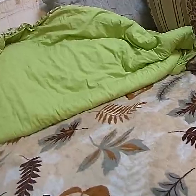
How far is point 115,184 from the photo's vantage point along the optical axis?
319 mm

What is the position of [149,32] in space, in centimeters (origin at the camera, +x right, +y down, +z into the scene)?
(23.3, -32.8, 91.3)

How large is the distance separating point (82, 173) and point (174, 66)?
0.61m

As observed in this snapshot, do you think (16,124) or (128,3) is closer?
(16,124)

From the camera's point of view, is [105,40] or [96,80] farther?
[105,40]

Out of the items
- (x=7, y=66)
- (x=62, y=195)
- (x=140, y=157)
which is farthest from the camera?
(x=7, y=66)

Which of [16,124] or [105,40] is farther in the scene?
[105,40]

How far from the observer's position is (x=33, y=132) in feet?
2.09

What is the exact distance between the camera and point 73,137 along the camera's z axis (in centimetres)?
52.7

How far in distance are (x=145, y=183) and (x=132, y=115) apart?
26.2 cm

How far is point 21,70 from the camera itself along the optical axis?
0.74 metres

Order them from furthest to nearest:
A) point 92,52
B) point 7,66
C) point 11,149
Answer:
point 92,52 → point 7,66 → point 11,149

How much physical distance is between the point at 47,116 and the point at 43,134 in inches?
2.42

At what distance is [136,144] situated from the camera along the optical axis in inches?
16.50

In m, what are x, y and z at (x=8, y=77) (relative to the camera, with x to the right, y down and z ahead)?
(-0.341, -0.089, 0.703)

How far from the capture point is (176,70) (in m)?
0.79

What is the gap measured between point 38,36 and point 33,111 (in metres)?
0.46

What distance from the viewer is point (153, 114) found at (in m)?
0.51

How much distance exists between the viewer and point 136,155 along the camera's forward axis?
0.38 m

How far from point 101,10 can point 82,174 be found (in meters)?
0.77

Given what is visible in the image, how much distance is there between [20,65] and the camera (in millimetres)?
748

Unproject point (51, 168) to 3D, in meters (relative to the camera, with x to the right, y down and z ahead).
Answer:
(-0.110, 0.154, 0.427)

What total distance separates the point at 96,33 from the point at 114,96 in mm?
358
